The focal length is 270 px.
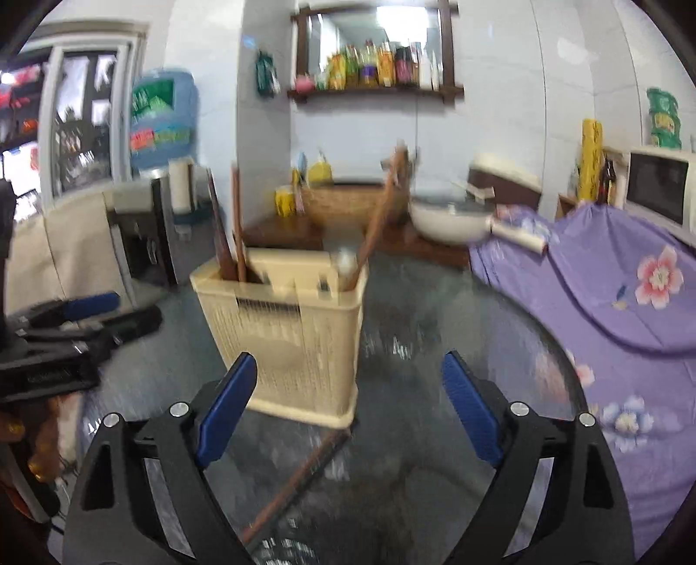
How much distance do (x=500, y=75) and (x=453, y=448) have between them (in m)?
1.30

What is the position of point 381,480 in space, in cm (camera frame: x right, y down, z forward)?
(3.0, 18.2, 19.3)

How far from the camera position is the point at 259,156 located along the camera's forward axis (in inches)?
37.91

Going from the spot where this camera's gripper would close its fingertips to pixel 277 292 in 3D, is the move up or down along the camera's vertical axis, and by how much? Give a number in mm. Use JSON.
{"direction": "up", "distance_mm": 28}

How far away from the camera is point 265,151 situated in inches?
38.84

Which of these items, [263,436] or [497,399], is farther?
[263,436]

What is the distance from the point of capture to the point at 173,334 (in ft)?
1.23

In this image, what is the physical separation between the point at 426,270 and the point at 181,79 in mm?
1055

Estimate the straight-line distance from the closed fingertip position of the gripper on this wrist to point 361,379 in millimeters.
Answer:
206

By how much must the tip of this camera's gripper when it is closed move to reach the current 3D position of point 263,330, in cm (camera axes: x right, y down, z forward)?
(-6.8, 0.3, 7.2)

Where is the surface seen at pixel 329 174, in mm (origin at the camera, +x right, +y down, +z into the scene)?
(-85, -481, 1153)

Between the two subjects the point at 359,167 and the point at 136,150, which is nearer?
the point at 136,150

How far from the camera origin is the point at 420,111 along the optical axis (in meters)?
0.94

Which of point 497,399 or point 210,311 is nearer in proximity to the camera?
point 497,399

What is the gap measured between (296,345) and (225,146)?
924 millimetres

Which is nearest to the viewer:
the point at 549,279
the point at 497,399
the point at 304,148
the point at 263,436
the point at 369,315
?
the point at 497,399

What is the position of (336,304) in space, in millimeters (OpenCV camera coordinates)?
(-8, 16, 177)

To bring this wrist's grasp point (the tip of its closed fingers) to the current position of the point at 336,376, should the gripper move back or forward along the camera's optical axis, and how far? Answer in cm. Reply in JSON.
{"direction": "forward", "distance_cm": 8.4}

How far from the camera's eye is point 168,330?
1.246ft

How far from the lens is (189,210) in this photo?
750 millimetres

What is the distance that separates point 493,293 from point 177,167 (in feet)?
3.11

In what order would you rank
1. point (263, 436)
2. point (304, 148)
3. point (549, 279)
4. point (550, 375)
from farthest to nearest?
1. point (304, 148)
2. point (549, 279)
3. point (550, 375)
4. point (263, 436)

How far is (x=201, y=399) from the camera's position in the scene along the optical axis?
74 millimetres

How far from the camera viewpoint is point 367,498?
0.580ft

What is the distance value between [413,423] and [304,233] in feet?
2.37

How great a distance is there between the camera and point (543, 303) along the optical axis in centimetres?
54.3

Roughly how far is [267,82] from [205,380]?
1038 millimetres
